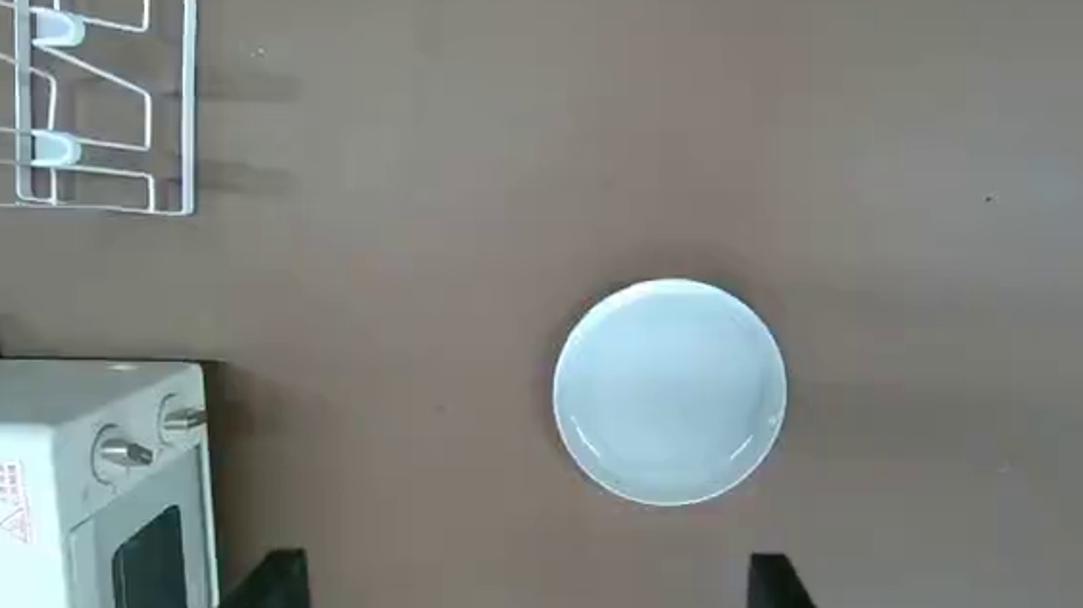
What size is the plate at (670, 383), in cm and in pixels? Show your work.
True span ≈ 18.5 cm
Edges: (553, 392), (785, 392)
Span in pixels = 785 − 553 = 232 px
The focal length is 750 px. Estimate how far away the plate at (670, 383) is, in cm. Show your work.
Distance = focal length × true span / span in pixels = 750 × 18.5 / 232 = 59.8 cm
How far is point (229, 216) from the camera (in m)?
0.59
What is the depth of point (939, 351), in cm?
60.6
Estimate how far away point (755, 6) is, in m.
0.56
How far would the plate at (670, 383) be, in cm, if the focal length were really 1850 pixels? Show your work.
Distance = focal length × true span / span in pixels = 1850 × 18.5 / 232 = 147.5 cm
